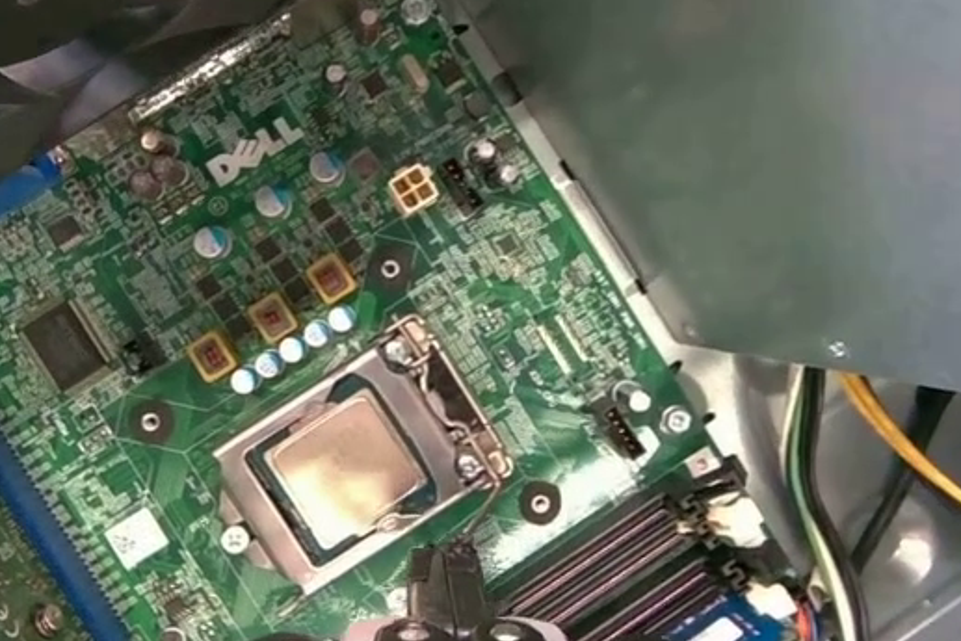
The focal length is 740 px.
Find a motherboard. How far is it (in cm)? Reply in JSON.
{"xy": [302, 331], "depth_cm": 19.4}
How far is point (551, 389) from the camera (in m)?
0.201
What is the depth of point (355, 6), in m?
0.192
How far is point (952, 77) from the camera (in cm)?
8.1
